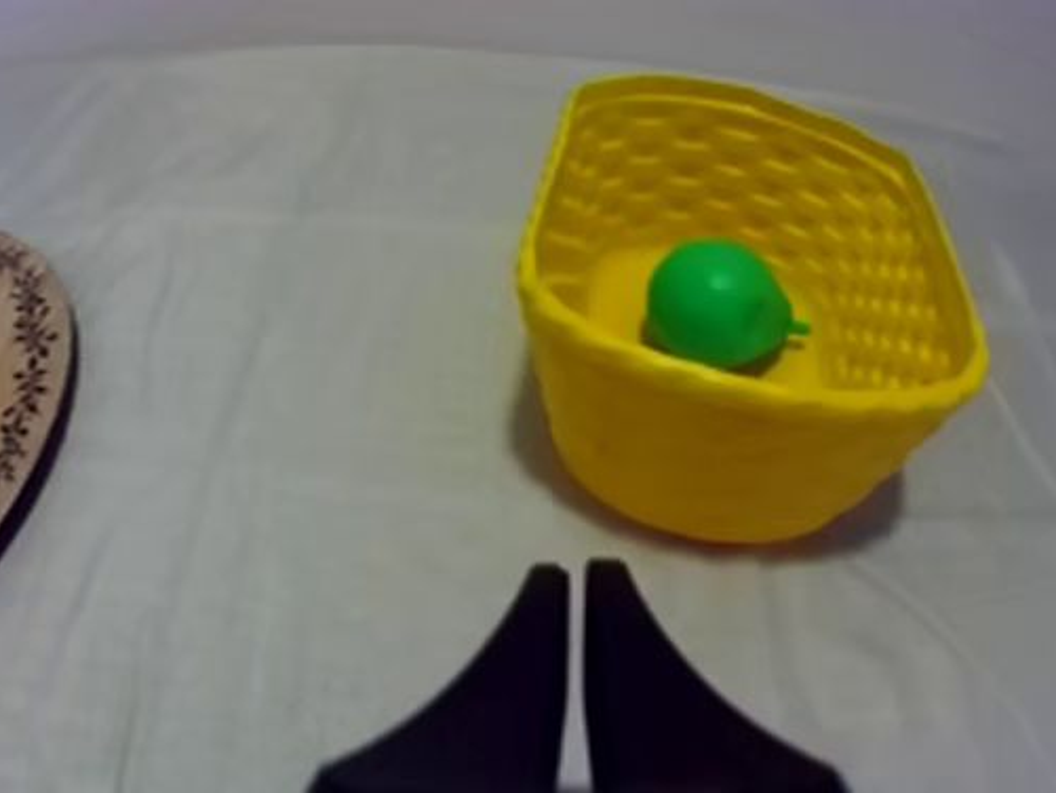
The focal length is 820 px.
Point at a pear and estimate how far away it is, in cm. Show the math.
Location: (717, 298)
Edges: (675, 249), (749, 364)
Span in pixels = √((749 - 675)² + (364 - 249)²) = 137 px
Real span ≈ 6.1 cm
Depth = focal length × real span / span in pixels = 820 × 6.1 / 137 = 36.5 cm
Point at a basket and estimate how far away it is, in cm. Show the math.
Location: (719, 454)
Edges: (518, 253), (976, 392)
Span in pixels = √((976 - 518)² + (392 - 253)²) = 479 px
Real span ≈ 16.6 cm
Depth = focal length × real span / span in pixels = 820 × 16.6 / 479 = 28.4 cm
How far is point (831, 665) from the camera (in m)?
0.301
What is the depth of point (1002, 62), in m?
0.625
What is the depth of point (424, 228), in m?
0.432
